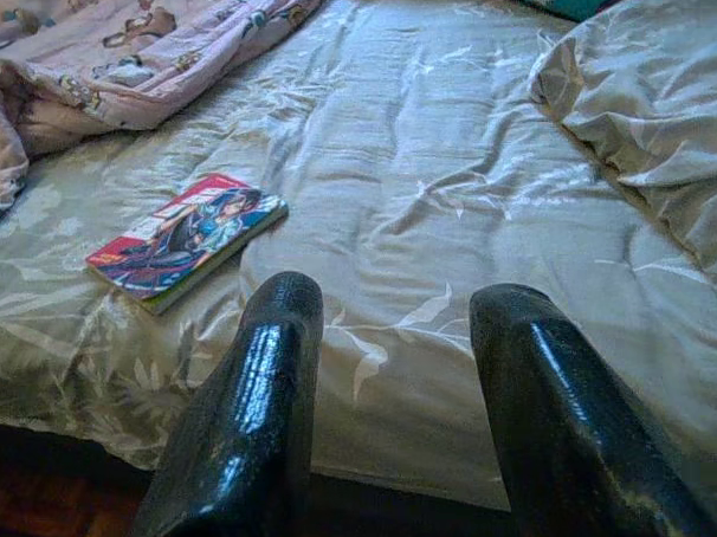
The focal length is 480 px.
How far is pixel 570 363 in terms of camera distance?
0.07 metres

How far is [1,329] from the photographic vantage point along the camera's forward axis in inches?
20.73

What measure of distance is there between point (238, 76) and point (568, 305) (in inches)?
28.44

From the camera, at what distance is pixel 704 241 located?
1.378 ft

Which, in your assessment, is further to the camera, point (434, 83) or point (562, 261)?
point (434, 83)

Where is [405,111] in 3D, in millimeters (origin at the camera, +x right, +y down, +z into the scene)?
(72, -239, 732)

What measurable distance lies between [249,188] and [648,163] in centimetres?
45.8

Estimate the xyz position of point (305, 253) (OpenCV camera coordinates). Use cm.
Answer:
(-5.7, -1.6, 53.0)

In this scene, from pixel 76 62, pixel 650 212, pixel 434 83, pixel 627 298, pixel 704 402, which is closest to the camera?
pixel 704 402

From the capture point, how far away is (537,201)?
55.1cm

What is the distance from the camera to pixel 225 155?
703mm

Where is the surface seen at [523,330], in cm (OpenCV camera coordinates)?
(2.7, 1.0, 7.7)

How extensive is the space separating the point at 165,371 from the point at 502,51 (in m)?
0.74

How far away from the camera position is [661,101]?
495mm

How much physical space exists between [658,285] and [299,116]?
55.3 cm

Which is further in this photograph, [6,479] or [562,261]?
[6,479]

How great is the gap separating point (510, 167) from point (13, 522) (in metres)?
0.97

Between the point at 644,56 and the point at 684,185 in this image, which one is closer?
the point at 684,185

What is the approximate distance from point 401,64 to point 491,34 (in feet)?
0.60

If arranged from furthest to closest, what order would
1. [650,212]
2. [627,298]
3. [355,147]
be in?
[355,147]
[650,212]
[627,298]

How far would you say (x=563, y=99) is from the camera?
63.8 cm

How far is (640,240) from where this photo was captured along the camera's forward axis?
19.11 inches

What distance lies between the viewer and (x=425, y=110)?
2.389 ft
